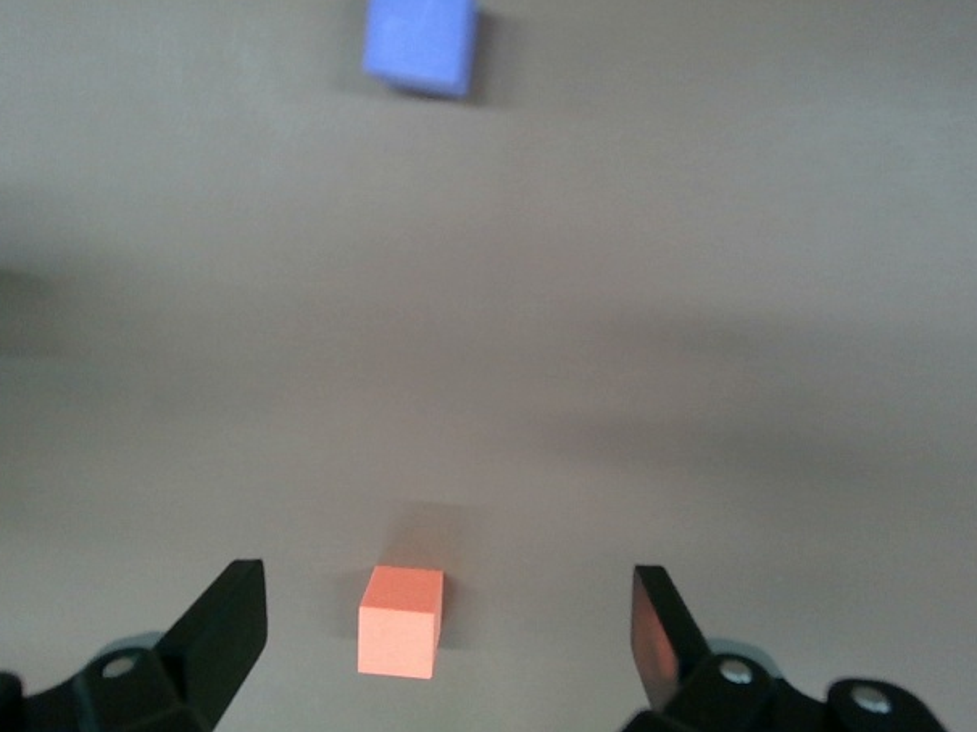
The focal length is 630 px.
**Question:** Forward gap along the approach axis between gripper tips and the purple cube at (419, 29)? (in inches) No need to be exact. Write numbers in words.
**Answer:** ten inches

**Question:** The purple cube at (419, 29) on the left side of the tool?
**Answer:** yes

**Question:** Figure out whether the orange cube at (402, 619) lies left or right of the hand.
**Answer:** left

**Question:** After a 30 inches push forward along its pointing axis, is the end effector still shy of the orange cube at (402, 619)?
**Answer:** no

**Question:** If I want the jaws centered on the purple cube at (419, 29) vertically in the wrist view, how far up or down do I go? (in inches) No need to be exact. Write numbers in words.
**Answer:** up nine inches

